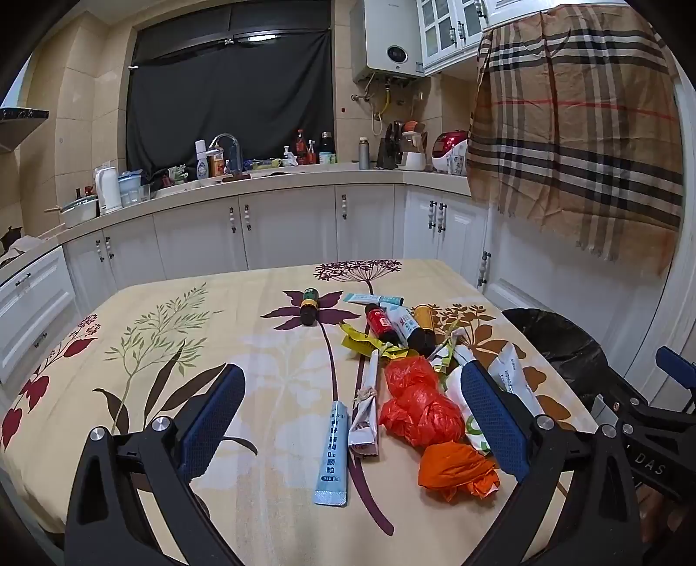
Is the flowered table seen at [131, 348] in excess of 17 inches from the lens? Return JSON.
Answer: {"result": false}
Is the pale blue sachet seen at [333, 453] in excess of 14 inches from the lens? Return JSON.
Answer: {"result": false}
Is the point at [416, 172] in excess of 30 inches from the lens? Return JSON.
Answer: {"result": true}
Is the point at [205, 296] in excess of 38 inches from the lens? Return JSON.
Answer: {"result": false}
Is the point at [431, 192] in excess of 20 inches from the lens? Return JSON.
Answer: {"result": true}
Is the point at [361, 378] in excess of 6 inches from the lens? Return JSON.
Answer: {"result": true}
